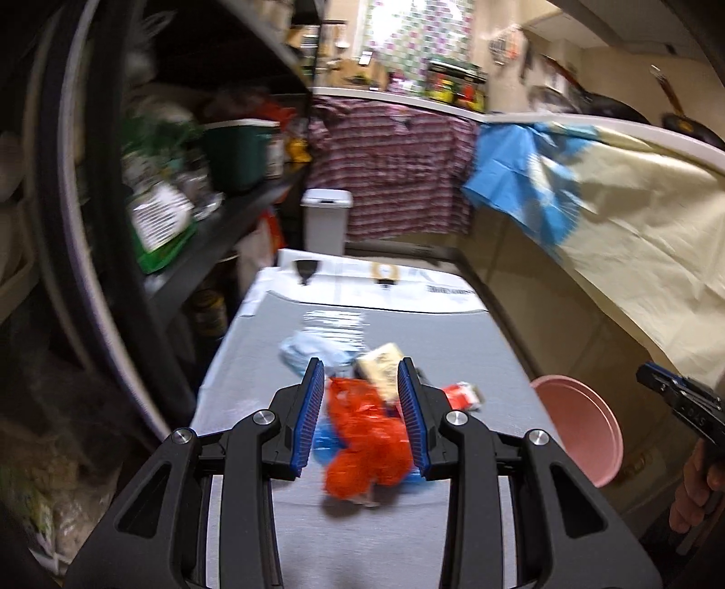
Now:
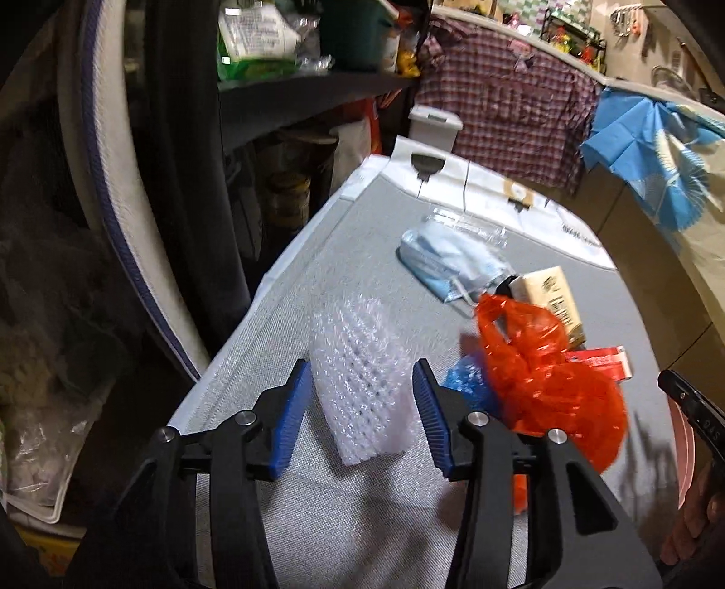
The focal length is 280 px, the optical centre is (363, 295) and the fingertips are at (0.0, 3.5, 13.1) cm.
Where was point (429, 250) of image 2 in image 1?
[298, 353]
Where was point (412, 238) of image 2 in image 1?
[287, 345]
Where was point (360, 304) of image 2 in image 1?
[261, 398]
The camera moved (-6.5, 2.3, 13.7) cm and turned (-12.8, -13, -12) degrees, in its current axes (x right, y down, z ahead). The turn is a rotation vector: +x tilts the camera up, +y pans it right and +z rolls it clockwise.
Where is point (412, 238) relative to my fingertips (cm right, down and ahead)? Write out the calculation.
In image 1: (287, 345)
Lens distortion: too large to triangulate
Depth ≈ 25.1 cm
Right of the camera ≈ 4.6 cm
Down from the camera ≈ -5.3 cm
Offset = (right, down, depth) - fingertips = (4.6, -5.3, 25.1) - (0.0, 3.5, 13.1) = (4.6, -8.8, 12.0) cm
Would the fingertips close on that exact spot? no
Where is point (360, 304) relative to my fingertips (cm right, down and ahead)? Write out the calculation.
In image 1: (261, 398)
Lens distortion: too large to triangulate
Depth ≈ 15.6 cm
Right of the camera = (x - centre x) · depth / focal length = (360 - 363) · 15.6 / 280 = -0.2 cm
Down from the camera = (y - centre y) · depth / focal length = (304 - 295) · 15.6 / 280 = 0.5 cm
Offset = (right, down, depth) - fingertips = (-0.2, 0.5, 15.6) - (0.0, 3.5, 13.1) = (-0.2, -3.0, 2.5) cm
Would the fingertips close on that exact spot? no
